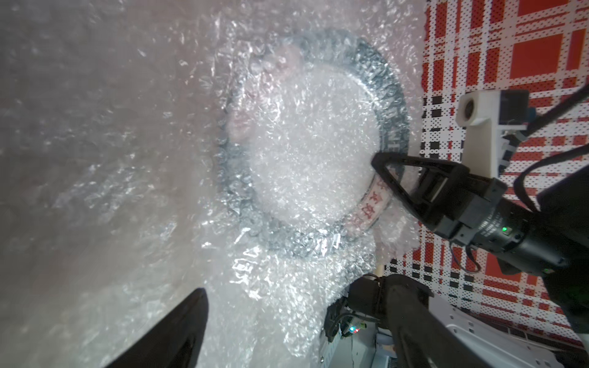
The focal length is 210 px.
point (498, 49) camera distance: 46.8 cm
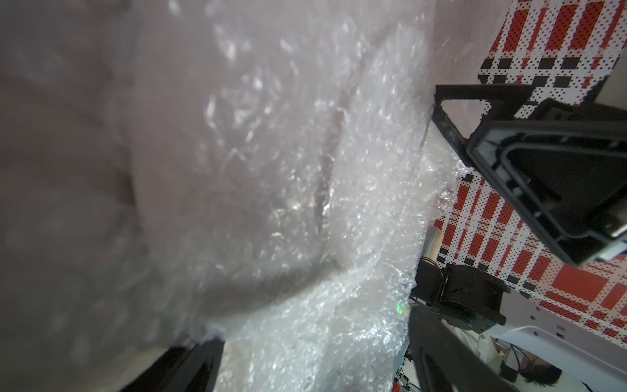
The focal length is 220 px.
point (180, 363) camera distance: 6.5 cm
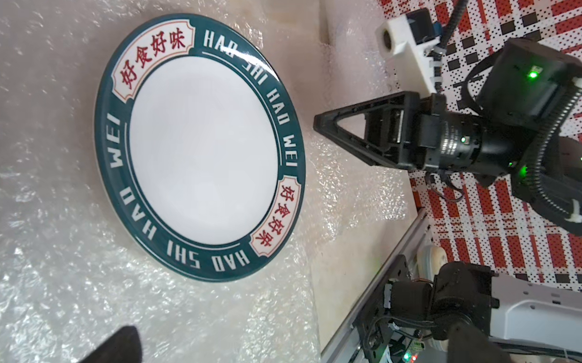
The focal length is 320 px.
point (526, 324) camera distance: 37.6 cm
